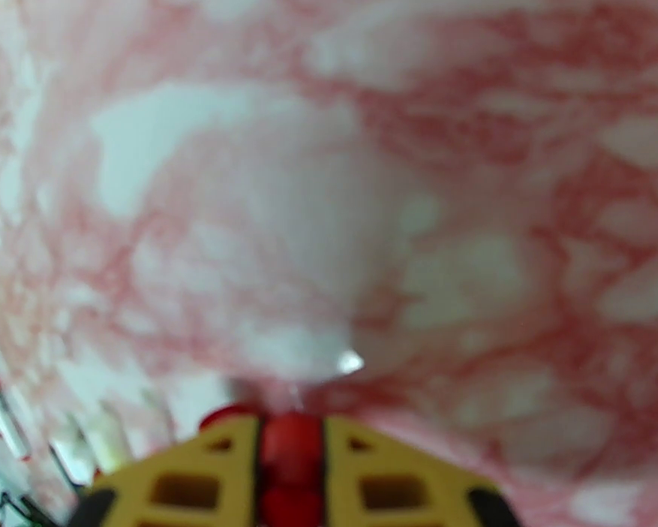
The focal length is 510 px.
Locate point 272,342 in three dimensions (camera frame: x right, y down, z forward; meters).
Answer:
(-0.013, 0.019, 0.116)

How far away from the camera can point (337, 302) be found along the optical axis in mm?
101

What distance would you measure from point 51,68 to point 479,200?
131 millimetres

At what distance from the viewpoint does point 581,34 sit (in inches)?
2.34

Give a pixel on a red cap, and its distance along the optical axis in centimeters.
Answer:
[291,502], 8.4 centimeters

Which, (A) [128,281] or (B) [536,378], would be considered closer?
(B) [536,378]

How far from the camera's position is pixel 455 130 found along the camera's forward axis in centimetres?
7.6

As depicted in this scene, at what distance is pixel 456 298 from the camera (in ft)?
0.29

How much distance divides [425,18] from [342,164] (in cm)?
3.0

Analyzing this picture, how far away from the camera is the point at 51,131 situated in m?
0.14

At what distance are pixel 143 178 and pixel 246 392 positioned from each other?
0.06 m

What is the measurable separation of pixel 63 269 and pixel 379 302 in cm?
12.7

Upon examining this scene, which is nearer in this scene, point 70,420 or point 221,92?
point 221,92

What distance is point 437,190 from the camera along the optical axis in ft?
0.27

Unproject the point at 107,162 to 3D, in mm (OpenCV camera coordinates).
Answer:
(-61, -27, 127)

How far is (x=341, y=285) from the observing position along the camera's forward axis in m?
0.10

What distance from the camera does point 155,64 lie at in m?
0.10

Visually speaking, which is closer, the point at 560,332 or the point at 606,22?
the point at 606,22
